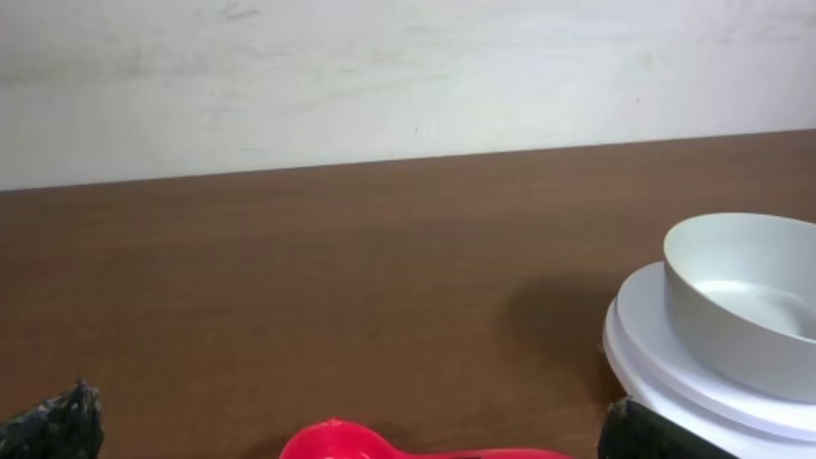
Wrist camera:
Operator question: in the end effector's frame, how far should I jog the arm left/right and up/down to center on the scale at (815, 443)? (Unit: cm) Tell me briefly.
Move 21.7 cm right and 12.7 cm down.

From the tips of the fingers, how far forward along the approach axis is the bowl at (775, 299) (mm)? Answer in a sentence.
The gripper's remaining advance to be level with the bowl at (775, 299) is 196 mm.

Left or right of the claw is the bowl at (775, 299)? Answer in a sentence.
For alignment with the bowl at (775, 299), the direction of travel is right.

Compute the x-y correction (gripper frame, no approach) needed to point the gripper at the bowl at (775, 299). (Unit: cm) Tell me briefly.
Move the gripper 24.7 cm right and 10.1 cm down.

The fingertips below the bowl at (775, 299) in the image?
Yes.

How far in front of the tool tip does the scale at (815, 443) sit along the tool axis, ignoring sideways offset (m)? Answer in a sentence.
The along-axis distance from the fingertips to the scale at (815, 443) works out to 0.113 m.

